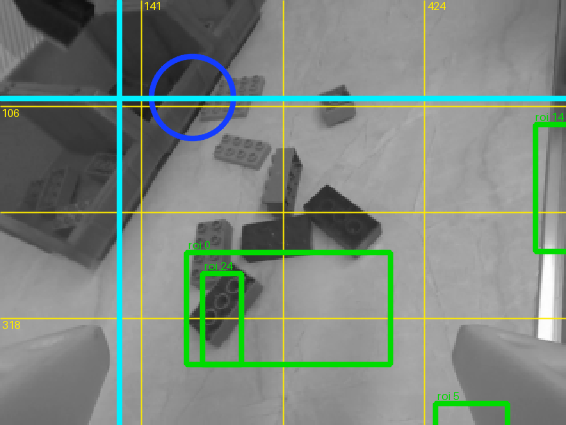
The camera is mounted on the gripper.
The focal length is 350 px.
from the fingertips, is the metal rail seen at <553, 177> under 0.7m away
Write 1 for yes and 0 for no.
1
